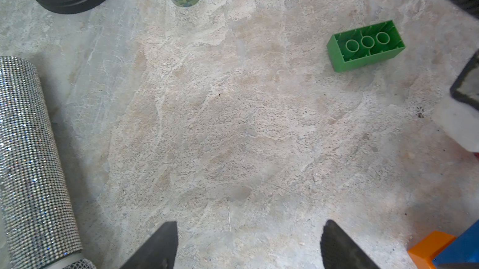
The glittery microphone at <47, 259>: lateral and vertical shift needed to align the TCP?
Left by 0.14 metres, down by 0.06 metres.

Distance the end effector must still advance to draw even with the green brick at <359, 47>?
0.14 metres.

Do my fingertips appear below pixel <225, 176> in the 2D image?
Yes.

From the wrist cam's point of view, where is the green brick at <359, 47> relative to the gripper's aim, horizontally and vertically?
Right by 0.11 metres, up by 0.05 metres.

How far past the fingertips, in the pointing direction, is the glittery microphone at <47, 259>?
0.02 metres.

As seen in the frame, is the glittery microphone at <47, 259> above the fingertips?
No.

